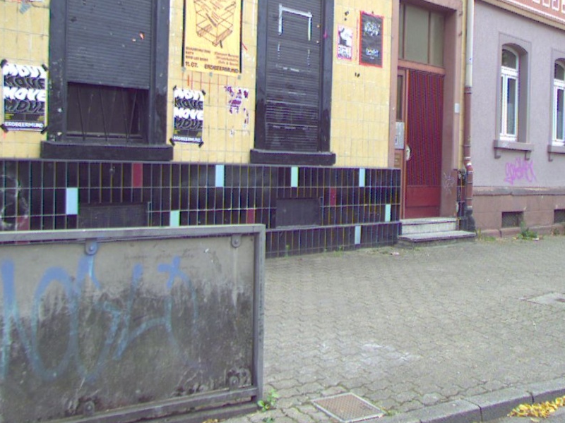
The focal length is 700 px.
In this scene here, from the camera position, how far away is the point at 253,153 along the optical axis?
8.55m

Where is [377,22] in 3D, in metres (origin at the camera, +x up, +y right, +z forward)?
(2.65, 1.38, 10.07)

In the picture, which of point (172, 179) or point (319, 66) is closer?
point (172, 179)

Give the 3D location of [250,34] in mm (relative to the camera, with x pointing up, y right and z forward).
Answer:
(2080, -387, 8425)

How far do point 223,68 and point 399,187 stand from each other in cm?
365

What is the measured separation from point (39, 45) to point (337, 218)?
4.58m

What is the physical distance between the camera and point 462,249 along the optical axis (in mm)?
10512

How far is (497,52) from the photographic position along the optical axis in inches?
494

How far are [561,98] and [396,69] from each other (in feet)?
19.8

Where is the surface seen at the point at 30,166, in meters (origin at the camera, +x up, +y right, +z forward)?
(0.41, -2.35, 6.48)

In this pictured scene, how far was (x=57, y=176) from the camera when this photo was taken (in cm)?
667

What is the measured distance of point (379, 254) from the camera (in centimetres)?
946

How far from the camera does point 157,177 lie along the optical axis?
7.49m

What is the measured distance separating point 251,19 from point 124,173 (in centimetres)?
256

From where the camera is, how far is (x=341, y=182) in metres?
9.58

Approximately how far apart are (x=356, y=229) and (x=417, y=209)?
200 centimetres

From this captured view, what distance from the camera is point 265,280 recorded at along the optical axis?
723 centimetres

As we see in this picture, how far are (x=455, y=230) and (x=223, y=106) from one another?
4.77 meters

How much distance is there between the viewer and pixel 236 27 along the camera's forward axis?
825 centimetres

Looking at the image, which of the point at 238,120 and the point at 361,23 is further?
the point at 361,23

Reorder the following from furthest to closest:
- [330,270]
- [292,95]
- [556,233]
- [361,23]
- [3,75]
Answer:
[556,233] > [361,23] > [292,95] > [330,270] > [3,75]

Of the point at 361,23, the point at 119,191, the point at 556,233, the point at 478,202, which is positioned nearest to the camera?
the point at 119,191

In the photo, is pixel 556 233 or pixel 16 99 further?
pixel 556 233
